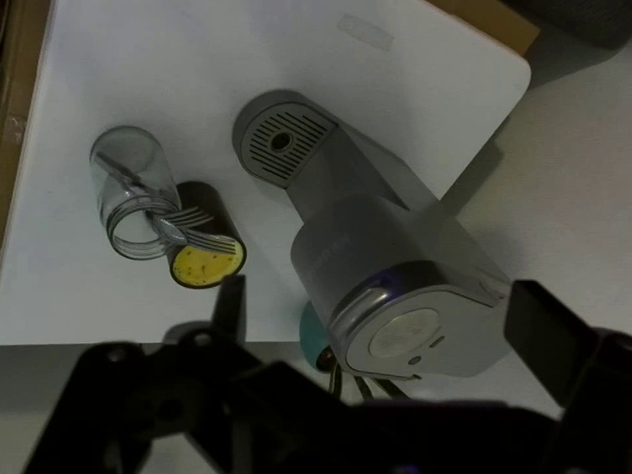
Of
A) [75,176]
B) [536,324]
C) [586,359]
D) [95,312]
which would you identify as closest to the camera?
[586,359]

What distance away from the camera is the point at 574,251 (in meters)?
0.883

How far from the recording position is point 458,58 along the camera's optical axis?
0.612m

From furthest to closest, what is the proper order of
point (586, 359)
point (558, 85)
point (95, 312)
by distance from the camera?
1. point (558, 85)
2. point (95, 312)
3. point (586, 359)

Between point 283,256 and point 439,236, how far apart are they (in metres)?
0.358

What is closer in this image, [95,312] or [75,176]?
[75,176]

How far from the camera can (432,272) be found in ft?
1.305

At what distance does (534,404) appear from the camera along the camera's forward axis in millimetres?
910

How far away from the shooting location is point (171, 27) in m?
0.445

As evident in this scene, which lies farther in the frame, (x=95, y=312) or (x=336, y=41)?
(x=95, y=312)

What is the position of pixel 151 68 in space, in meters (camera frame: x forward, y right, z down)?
(0.466, -0.161, -0.165)

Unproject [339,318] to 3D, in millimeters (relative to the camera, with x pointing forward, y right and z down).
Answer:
(395, 19, 66)

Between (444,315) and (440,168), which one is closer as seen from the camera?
(444,315)

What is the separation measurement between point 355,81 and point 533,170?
530mm

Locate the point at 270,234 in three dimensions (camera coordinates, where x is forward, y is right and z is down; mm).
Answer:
(745, -70, -4)

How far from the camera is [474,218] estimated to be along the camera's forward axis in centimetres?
104.1

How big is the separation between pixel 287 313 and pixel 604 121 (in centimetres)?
65.2

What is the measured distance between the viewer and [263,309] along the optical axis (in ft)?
2.890

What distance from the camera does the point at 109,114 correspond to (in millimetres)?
482

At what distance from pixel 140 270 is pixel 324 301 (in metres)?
0.379

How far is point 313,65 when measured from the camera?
0.535 meters

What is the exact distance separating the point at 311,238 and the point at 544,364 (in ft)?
1.035

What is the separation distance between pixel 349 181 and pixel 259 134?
122mm
